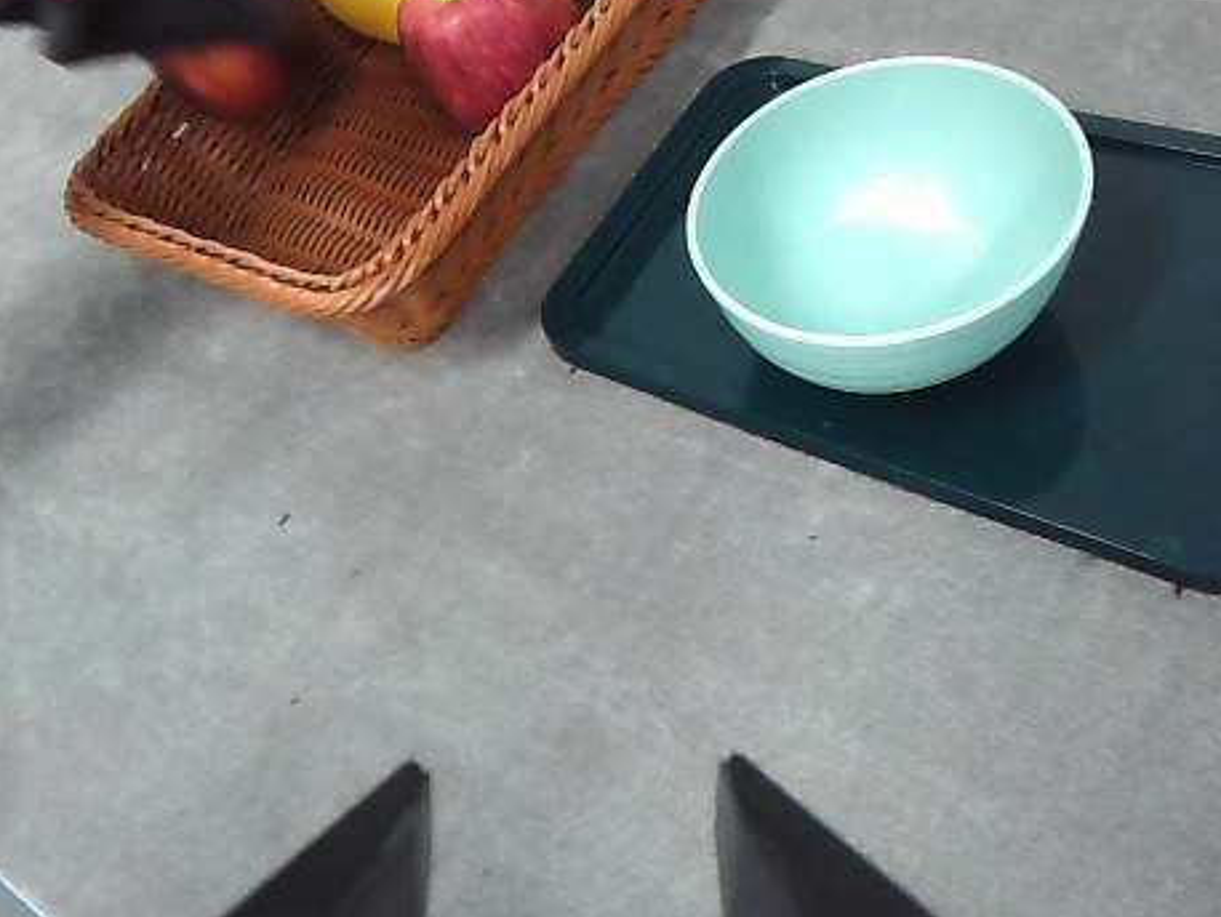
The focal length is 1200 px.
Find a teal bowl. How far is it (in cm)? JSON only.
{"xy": [886, 219], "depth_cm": 42.1}
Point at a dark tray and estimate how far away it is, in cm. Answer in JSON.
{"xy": [1171, 427], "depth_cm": 36.0}
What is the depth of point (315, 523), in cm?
44.5
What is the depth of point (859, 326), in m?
0.411
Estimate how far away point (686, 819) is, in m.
0.343
